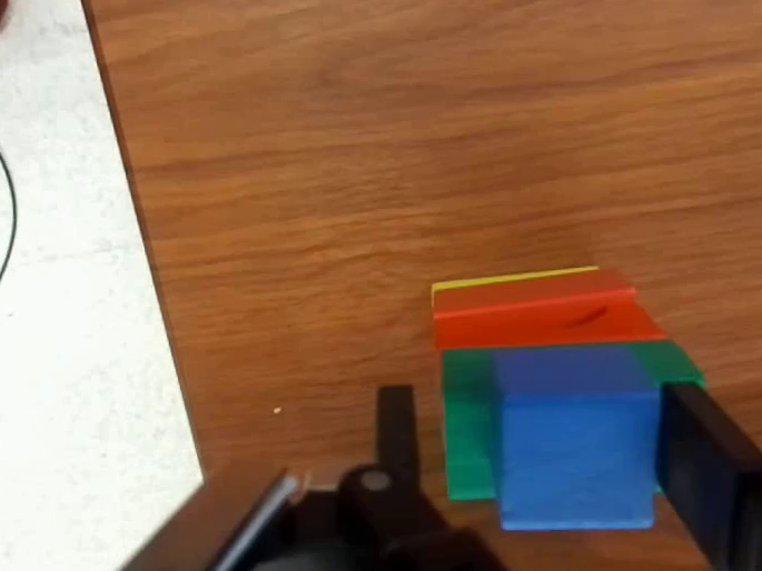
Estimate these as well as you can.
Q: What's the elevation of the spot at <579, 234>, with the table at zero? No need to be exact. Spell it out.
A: zero centimetres
